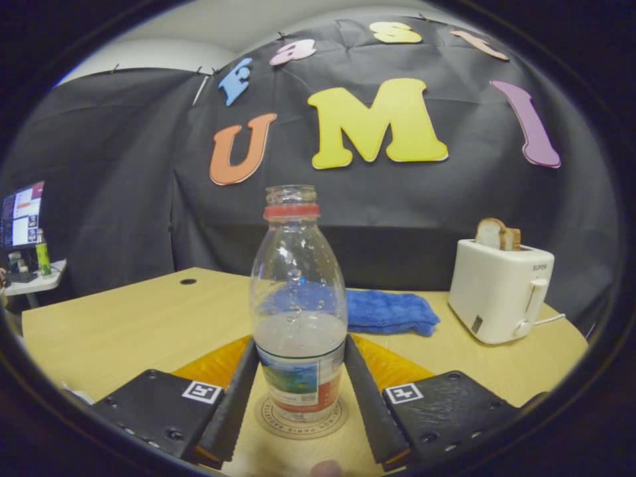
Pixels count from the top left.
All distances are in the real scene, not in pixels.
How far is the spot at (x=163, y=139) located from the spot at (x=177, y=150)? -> Approximately 4.1 inches
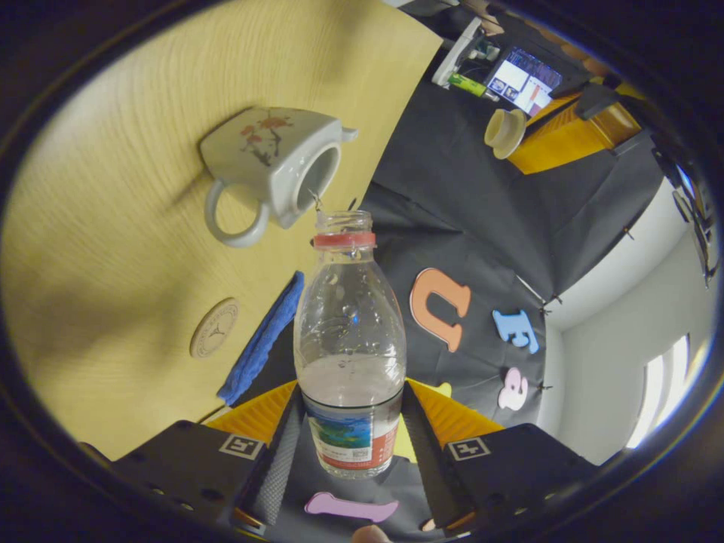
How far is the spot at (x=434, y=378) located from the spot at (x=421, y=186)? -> Approximately 33.2 inches
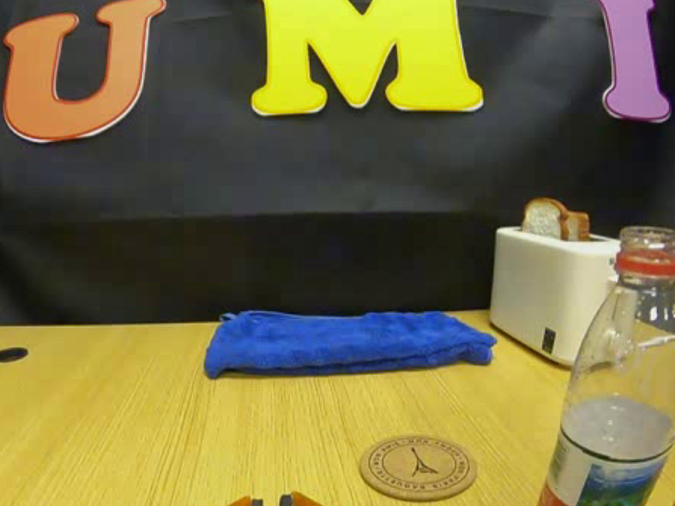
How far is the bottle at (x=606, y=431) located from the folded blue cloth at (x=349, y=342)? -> Approximately 15.6 inches
